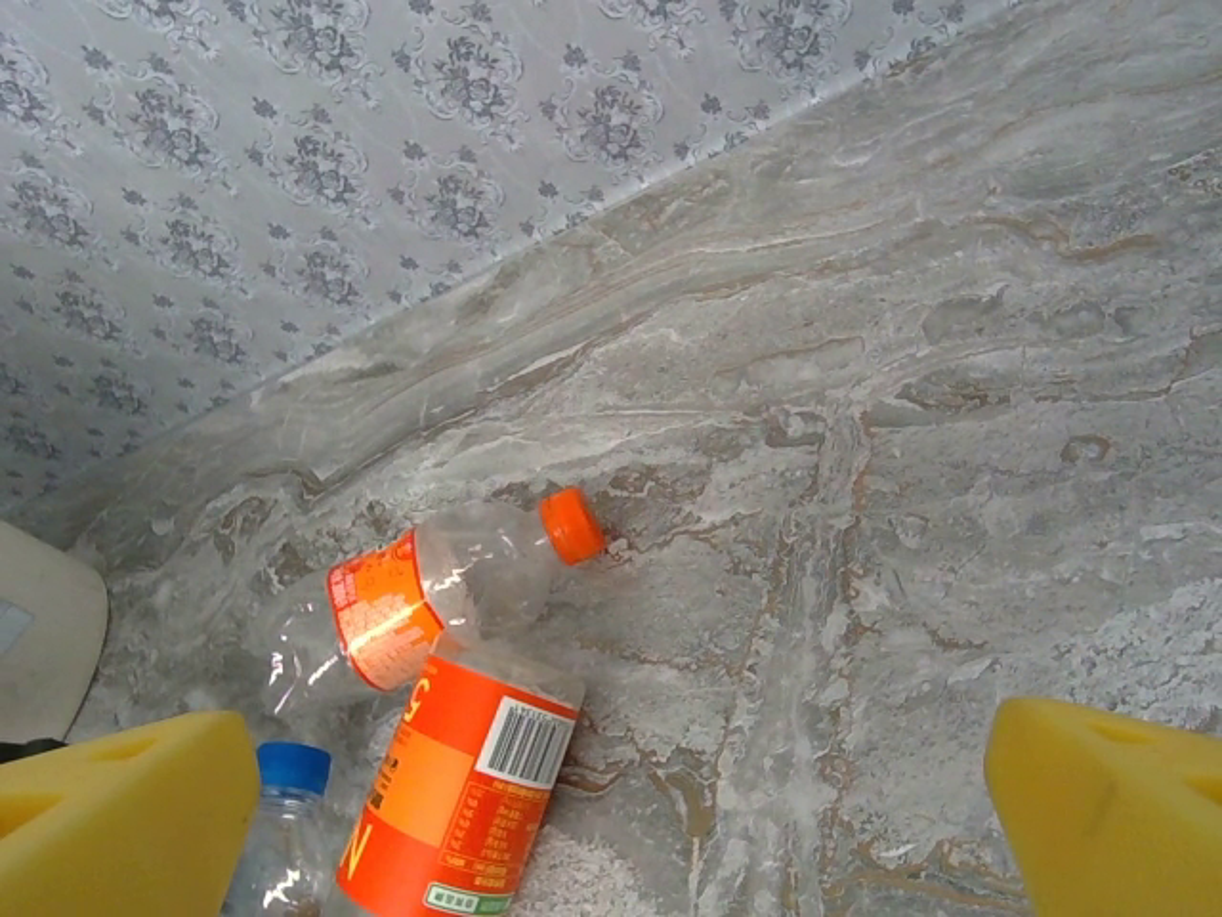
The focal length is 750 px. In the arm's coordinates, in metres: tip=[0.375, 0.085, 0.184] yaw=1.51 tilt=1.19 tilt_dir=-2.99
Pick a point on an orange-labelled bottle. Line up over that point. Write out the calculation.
Orange-labelled bottle: pixel (459, 803)
Spot straight below the gripper: (907, 914)
Gap right in the image ≈ -0.115 m
Gap up in the image ≈ 0.033 m
Image right, in the arm's axes = (cos(yaw), sin(yaw)) = (cos(1.51), sin(1.51)) = (0.061, 0.998)
Image up, in the arm's axes = (-sin(yaw), cos(yaw)) = (-0.998, 0.061)
Move = gap right * image right + gap up * image up = -0.115 * (0.061, 0.998) + 0.033 * (-0.998, 0.061) = (-0.040, -0.113) m
Target = tip + move = (0.375, 0.085) + (-0.040, -0.113) = (0.335, -0.028) m
Distance to move = sqrt((-0.040)^2 + (-0.113)^2) = 0.120 m
Lined up already (within 0.02 m)? 0.120 >= 0.02, so no
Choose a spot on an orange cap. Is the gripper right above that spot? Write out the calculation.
Orange cap: pixel (568, 522)
Spot straight below the gripper: (907, 914)
Gap right in the image ≈ -0.091 m
Gap up in the image ≈ 0.142 m
Image right, in the arm's axes = (cos(yaw), sin(yaw)) = (cos(1.51), sin(1.51)) = (0.061, 0.998)
Image up, in the arm's axes = (-sin(yaw), cos(yaw)) = (-0.998, 0.061)
Move = gap right * image right + gap up * image up = -0.091 * (0.061, 0.998) + 0.142 * (-0.998, 0.061) = (-0.147, -0.082) m
Target = tip + move = (0.375, 0.085) + (-0.147, -0.082) = (0.228, 0.003) m
Distance to move = sqrt((-0.147)^2 + (-0.082)^2) = 0.168 m
Lined up (within 0.02 m)? 0.168 >= 0.02, so no
